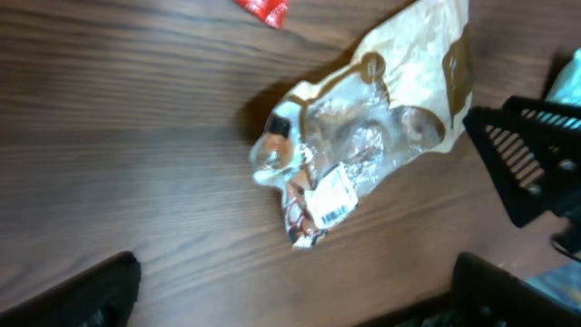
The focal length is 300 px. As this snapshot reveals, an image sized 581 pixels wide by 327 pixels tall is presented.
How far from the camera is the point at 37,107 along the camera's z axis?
15.5 cm

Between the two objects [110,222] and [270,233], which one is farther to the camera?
[270,233]

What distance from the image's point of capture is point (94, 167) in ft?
0.592

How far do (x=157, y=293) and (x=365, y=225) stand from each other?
0.208 metres

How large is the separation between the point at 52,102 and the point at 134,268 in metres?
0.121

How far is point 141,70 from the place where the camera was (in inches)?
6.59

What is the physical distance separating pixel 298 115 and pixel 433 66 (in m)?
0.116

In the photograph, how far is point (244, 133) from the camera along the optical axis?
0.211m

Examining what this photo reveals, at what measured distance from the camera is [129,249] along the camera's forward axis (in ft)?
0.704

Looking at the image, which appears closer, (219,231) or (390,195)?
(219,231)

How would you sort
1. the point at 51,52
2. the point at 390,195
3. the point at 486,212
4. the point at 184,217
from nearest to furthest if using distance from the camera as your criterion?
the point at 51,52
the point at 184,217
the point at 390,195
the point at 486,212

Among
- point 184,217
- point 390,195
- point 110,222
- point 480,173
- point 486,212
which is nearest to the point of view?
point 110,222

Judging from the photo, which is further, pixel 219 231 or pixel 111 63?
pixel 219 231

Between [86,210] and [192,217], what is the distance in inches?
2.70

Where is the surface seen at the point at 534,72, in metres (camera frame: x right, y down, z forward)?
(0.262, -0.099, 0.315)

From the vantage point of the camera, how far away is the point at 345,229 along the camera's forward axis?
30.5 cm

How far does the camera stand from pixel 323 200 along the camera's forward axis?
0.229 m

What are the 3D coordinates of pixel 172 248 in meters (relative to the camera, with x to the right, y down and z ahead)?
(-0.093, 0.066, 0.229)

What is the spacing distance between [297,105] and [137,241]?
0.151 meters

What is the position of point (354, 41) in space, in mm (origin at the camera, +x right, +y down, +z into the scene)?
(46, -89, 214)

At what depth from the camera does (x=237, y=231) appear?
24.8 centimetres

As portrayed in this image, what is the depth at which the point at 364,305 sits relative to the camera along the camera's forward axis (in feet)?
1.289

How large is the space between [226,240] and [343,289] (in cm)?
18.1
